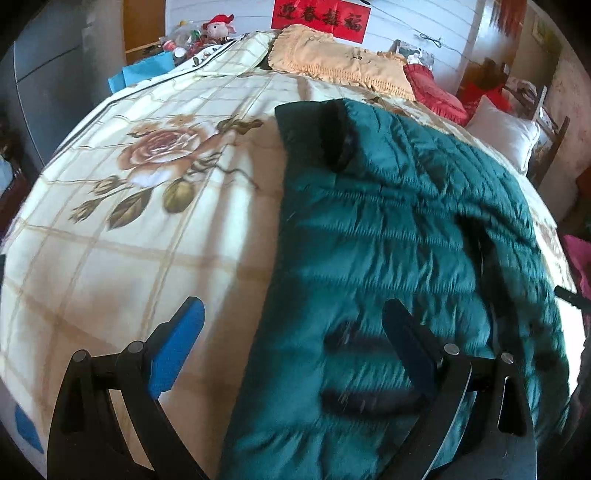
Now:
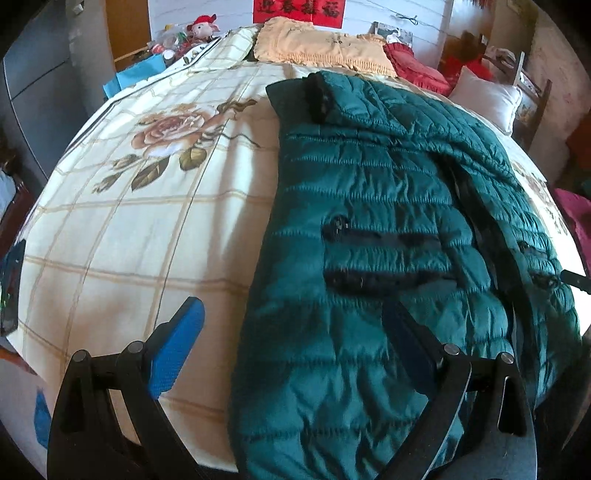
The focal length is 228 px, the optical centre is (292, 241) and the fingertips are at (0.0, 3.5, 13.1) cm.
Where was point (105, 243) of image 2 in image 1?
[77, 296]
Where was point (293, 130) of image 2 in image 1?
[303, 177]
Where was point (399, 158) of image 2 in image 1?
[424, 224]
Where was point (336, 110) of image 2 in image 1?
[360, 161]
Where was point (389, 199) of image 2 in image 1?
[409, 287]
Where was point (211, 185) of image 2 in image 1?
[196, 243]
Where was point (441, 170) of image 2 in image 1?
[468, 241]
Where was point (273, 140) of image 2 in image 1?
[277, 182]
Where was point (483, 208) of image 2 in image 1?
[503, 286]
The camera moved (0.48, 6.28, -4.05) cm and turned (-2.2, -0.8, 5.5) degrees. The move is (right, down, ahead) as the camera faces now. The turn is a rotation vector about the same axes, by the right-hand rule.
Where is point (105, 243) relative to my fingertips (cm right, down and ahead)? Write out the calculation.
Same point in image 1: (77, 296)
Lens distortion: too large to triangulate
Estimated depth ≈ 18.7 cm
Right of the camera ≈ -20.4 cm
Down from the camera ≈ 0.2 cm
From the fingertips = (right, down, depth) - fingertips = (-20.4, 0.2, 18.7) - (0.0, 3.5, 13.1) = (-20.4, -3.3, 5.6) cm
Is that point where the fingertips would close? no
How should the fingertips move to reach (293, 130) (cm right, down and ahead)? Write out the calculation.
Same point in image 1: (303, 177)
Lens distortion: too large to triangulate
Estimated depth ≈ 24.9 cm
Right of the camera ≈ 0.2 cm
Down from the camera ≈ -13.2 cm
From the fingertips = (right, down, depth) - fingertips = (0.2, -13.2, 24.9) - (0.0, 3.5, 13.1) = (0.2, -16.7, 11.8) cm
Is that point where the fingertips would close? no
